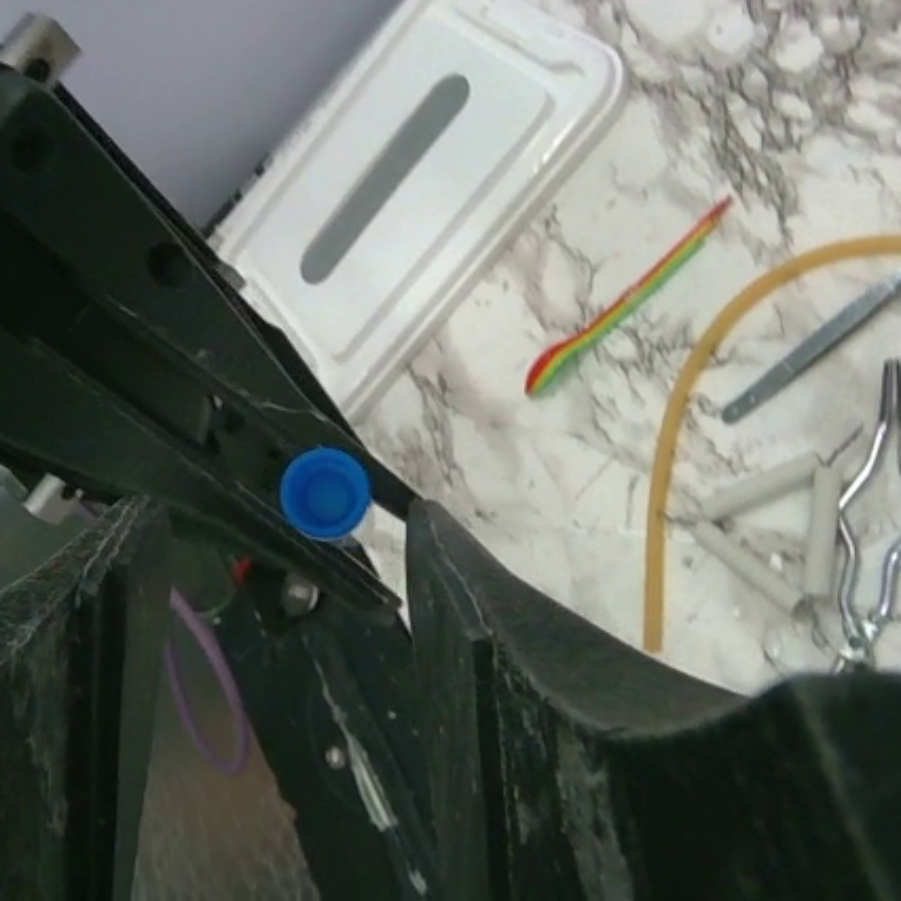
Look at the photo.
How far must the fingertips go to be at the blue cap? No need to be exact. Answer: About 3 cm.
